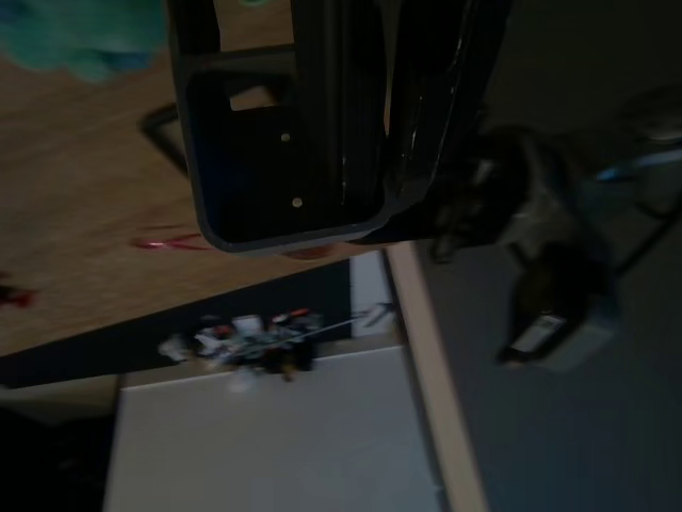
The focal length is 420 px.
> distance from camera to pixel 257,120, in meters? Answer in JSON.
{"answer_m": 0.115}
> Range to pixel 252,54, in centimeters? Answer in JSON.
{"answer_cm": 10.6}
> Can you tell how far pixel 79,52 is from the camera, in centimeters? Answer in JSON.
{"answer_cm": 20.8}
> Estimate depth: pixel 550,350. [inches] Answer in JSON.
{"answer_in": 8.8}
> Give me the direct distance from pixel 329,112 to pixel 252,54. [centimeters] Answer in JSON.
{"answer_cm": 5.4}
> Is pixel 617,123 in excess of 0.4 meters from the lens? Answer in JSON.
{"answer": false}
